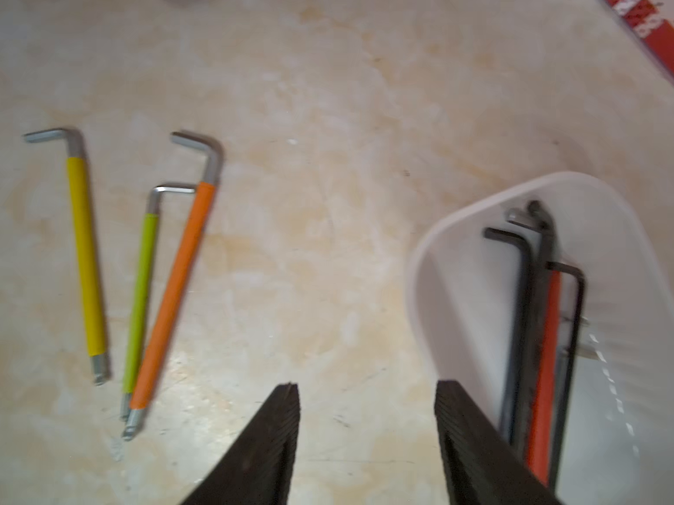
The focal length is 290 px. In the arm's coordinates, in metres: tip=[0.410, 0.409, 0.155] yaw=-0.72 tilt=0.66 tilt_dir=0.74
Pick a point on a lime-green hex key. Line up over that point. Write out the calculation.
Lime-green hex key: at (171, 187)
Where the gripper would land: (347, 346)
Offset right in the image ≈ -0.143 m
Offset up in the image ≈ 0.115 m
Image right, in the arm's axes = (cos(yaw), sin(yaw)) = (cos(-0.72), sin(-0.72)) = (0.752, -0.659)
Image up, in the arm's axes = (-sin(yaw), cos(yaw)) = (0.659, 0.752)
Move = offset right * image right + offset up * image up = -0.143 * (0.752, -0.659) + 0.115 * (0.659, 0.752) = (-0.032, 0.181) m
Goal = tip + move = (0.410, 0.409) + (-0.032, 0.181) = (0.378, 0.590) m
Distance to move = sqrt((-0.032)^2 + 0.181^2) = 0.184 m
Lined up before the move (within 0.02 m)? 0.184 >= 0.02, so no
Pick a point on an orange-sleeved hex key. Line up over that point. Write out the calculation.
Orange-sleeved hex key: at (191, 140)
Where the gripper would land: (347, 346)
Offset right in the image ≈ -0.130 m
Offset up in the image ≈ 0.152 m
Image right, in the arm's axes = (cos(yaw), sin(yaw)) = (cos(-0.72), sin(-0.72)) = (0.752, -0.659)
Image up, in the arm's axes = (-sin(yaw), cos(yaw)) = (0.659, 0.752)
Move = offset right * image right + offset up * image up = -0.130 * (0.752, -0.659) + 0.152 * (0.659, 0.752) = (0.002, 0.200) m
Goal = tip + move = (0.410, 0.409) + (0.002, 0.200) = (0.412, 0.609) m
Distance to move = sqrt(0.002^2 + 0.200^2) = 0.200 m
Lined up before the move (within 0.02 m)? 0.200 >= 0.02, so no
